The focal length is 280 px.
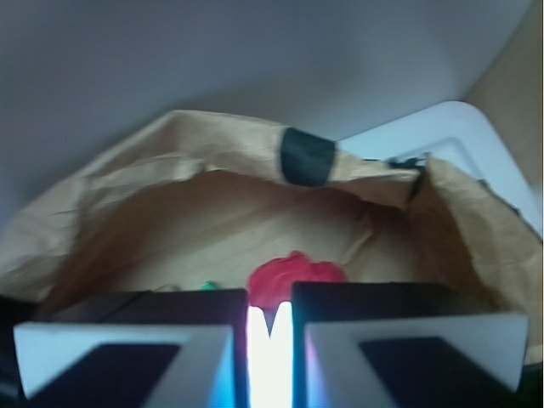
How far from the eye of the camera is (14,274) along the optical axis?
0.11m

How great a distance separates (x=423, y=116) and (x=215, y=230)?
16.7 cm

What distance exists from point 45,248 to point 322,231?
0.15 meters

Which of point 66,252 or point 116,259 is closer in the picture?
point 66,252

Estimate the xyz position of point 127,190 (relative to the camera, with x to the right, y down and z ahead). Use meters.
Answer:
(-0.059, -0.008, 0.125)

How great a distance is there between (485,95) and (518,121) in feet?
0.10

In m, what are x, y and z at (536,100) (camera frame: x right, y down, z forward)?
(0.167, -0.064, 0.146)

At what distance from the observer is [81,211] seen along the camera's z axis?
0.384ft

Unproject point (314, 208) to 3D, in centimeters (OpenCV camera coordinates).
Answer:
(3.8, 0.0, 18.9)

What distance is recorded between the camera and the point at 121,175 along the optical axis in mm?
123

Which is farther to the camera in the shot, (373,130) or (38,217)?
(373,130)

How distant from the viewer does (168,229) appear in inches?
7.54

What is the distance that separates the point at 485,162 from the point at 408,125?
5.7 centimetres

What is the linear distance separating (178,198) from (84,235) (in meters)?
0.07

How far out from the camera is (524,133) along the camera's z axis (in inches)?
6.28

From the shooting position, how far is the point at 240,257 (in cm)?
18.8

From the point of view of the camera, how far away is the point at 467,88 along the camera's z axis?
0.590 feet

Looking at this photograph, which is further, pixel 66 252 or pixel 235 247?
pixel 235 247

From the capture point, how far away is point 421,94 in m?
0.17

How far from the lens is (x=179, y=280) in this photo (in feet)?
0.62

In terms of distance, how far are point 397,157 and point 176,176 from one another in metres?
0.15
